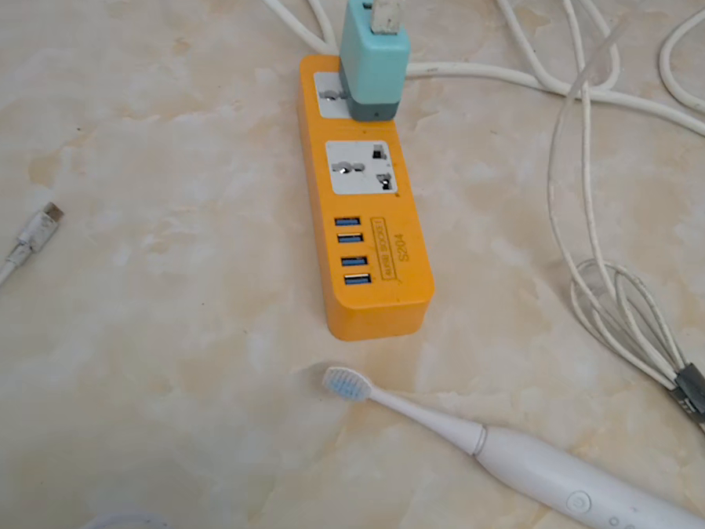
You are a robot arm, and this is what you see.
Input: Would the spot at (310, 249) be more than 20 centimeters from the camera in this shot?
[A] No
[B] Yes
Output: B
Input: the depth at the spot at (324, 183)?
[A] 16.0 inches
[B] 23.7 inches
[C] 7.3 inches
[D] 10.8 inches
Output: D
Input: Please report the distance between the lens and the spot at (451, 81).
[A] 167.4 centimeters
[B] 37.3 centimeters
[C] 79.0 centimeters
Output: B
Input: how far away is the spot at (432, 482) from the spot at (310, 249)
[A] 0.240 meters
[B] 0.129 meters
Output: B
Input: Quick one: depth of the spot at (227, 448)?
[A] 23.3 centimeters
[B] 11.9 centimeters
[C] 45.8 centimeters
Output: A
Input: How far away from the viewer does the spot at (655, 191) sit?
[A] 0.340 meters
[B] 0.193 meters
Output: A
